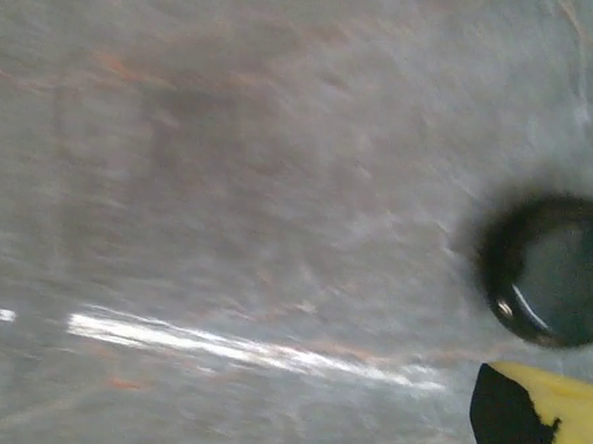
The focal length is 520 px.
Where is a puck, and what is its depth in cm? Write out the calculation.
Pixel: (564, 269)
Edges: (562, 194), (562, 347)
Span in pixels = 347 - 194 = 153 px
Actual span ~ 4.8 cm
Depth = focal length * actual span / span in pixels = 520 * 4.8 / 153 = 16.3 cm
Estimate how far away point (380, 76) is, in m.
0.16
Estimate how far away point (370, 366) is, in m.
0.18
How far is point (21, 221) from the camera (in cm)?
16.3
